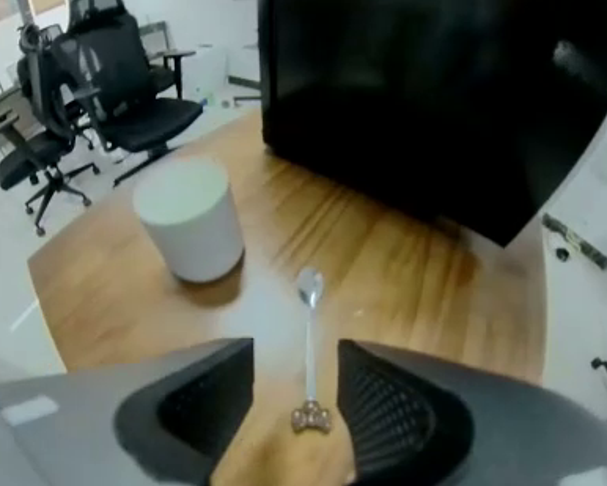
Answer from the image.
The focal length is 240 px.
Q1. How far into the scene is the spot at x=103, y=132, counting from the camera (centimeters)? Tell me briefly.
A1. It's roughly 90.5 centimeters from the lens.

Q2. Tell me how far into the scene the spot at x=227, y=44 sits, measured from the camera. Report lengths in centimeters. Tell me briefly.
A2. It's roughly 209.2 centimeters from the lens.

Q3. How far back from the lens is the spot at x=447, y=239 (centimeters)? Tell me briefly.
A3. I'd estimate 27.9 centimeters.

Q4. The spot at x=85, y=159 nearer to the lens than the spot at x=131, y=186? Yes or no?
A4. No

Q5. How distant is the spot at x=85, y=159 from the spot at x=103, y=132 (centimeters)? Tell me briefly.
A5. Close to 107.2 centimeters.

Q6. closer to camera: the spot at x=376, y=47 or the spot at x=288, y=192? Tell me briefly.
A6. Going with the spot at x=376, y=47.

